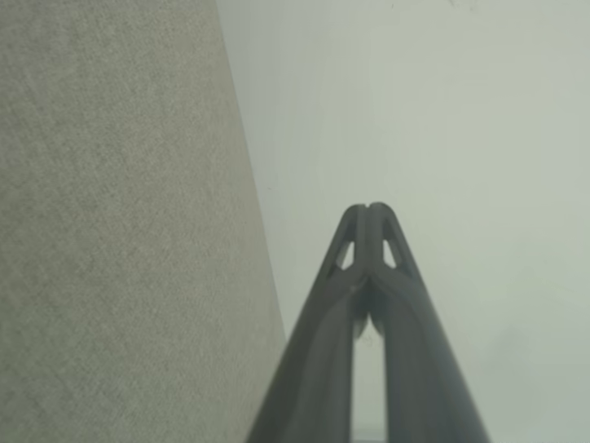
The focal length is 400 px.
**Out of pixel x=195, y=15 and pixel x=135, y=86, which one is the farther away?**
Pixel x=195, y=15.

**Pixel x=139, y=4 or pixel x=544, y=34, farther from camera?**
It's pixel x=544, y=34.

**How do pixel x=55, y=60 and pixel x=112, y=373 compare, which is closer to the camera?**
pixel x=55, y=60

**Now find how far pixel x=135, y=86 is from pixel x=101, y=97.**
roughly 1.1 in

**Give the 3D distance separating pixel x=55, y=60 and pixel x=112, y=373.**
It's about 6.1 in.

